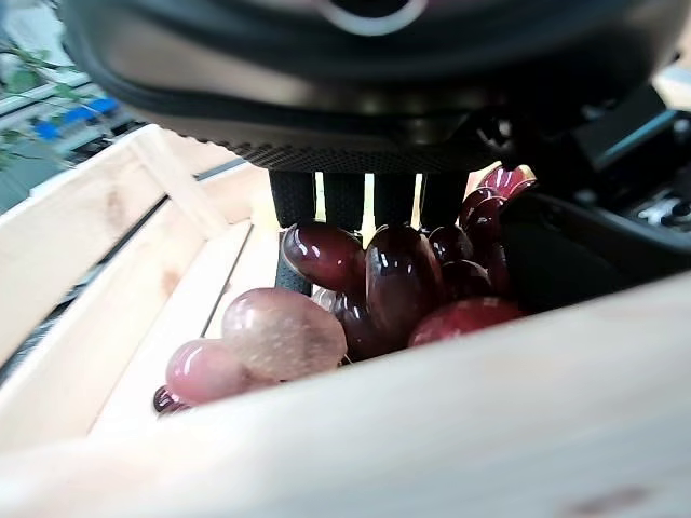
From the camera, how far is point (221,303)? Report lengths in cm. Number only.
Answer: 25.3
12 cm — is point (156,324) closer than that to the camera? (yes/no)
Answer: No.
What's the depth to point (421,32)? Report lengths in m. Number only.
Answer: 0.043
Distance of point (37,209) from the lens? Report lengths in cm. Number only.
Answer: 21.8
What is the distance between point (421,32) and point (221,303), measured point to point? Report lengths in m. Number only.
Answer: 0.247
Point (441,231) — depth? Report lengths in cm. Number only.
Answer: 10.6
